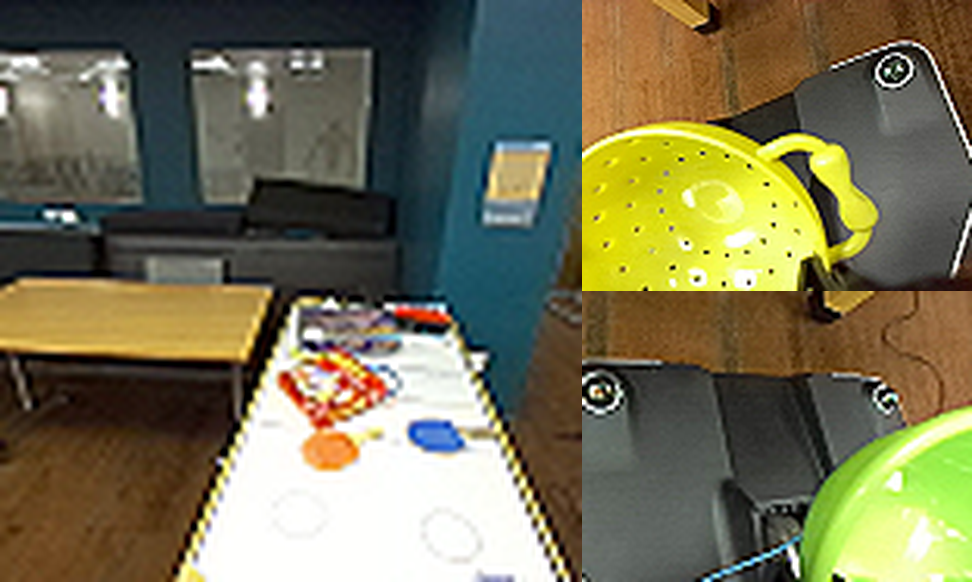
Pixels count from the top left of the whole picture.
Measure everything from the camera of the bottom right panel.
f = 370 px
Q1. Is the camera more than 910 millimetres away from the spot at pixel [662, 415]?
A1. no

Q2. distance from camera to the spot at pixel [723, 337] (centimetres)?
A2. ~92.8 centimetres

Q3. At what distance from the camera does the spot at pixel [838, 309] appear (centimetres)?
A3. ~107.0 centimetres

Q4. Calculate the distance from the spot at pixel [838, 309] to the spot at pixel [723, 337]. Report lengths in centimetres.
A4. ~35.7 centimetres

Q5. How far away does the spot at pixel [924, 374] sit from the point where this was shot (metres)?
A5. ~1.405 metres

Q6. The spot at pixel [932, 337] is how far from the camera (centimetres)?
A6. ~148.8 centimetres

